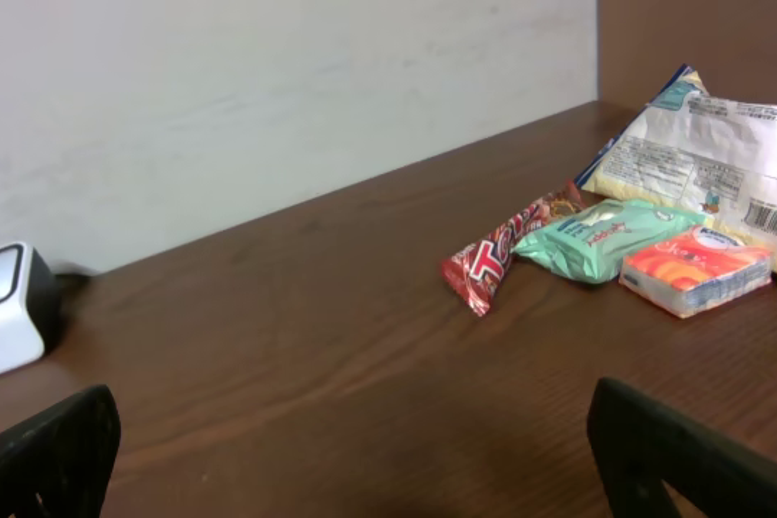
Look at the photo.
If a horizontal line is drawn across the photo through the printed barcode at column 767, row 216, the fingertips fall below it.
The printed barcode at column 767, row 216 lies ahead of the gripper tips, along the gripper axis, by 21.6 cm.
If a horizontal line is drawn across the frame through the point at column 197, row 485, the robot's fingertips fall above it.
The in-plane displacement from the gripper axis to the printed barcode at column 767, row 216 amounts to 27.4 cm right and 3.0 cm down.
